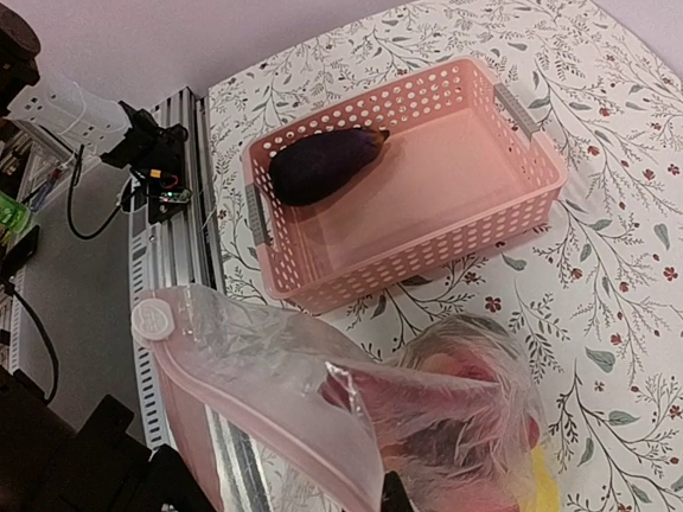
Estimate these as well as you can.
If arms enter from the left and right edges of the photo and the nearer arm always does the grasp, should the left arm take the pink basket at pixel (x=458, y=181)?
no
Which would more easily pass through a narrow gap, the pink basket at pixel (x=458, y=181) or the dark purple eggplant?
the dark purple eggplant
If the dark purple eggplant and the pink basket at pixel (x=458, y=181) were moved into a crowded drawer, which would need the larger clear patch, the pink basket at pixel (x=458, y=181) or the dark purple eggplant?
the pink basket
